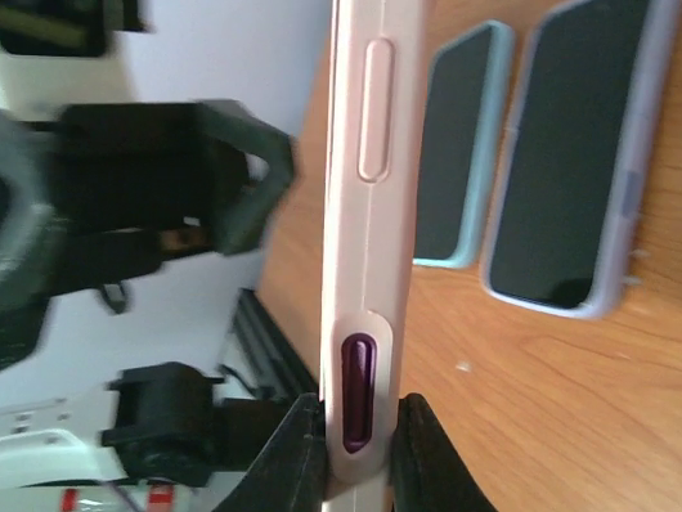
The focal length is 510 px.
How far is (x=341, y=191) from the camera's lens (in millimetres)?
65

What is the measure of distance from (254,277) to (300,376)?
29.5 cm

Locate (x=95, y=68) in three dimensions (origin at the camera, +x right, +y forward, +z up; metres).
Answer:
(-0.096, 0.197, 0.074)

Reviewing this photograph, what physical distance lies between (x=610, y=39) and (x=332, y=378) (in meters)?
0.218

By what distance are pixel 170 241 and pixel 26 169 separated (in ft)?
0.297

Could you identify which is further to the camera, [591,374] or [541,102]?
[541,102]

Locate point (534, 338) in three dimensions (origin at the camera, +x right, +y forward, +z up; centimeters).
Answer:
(9.3, 23.9, -4.0)

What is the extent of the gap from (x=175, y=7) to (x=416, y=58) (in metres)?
0.661

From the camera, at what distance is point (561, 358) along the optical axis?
0.732ft

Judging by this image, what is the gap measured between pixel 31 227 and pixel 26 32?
0.094m

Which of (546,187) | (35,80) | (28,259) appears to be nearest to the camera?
(28,259)

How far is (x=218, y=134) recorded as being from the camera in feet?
0.622

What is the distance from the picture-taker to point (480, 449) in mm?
257

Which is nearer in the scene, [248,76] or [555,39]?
[555,39]

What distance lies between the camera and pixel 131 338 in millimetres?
712

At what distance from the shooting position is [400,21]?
0.198ft

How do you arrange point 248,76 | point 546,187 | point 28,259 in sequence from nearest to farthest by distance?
1. point 28,259
2. point 546,187
3. point 248,76

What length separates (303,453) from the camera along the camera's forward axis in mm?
69

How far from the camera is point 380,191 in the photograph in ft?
0.215

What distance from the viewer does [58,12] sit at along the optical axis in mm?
181

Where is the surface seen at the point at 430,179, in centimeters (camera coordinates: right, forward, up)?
(5.8, 32.3, 4.9)

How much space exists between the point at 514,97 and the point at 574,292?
12.9 cm

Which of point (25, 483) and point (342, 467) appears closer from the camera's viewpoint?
point (342, 467)
